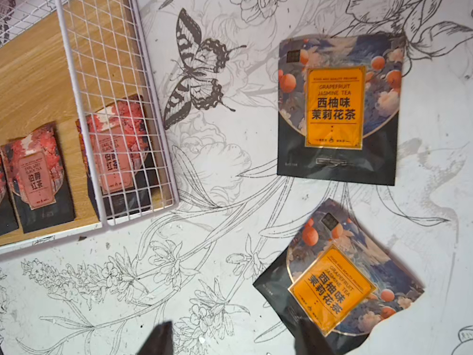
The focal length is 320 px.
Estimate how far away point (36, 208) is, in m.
0.32
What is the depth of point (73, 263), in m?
0.33
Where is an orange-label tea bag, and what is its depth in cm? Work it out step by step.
Pixel: (331, 288)
Endpoints: (306, 312), (354, 265)
Apparent span = sqrt((354 - 306)^2 + (312 - 265)^2) = 67 px
Physical span: about 4.8 cm
Distance = focal length * physical span / apparent span = 320 * 4.8 / 67 = 22.9 cm
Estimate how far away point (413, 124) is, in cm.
19.8
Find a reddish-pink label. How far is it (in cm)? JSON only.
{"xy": [37, 191], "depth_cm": 32.0}
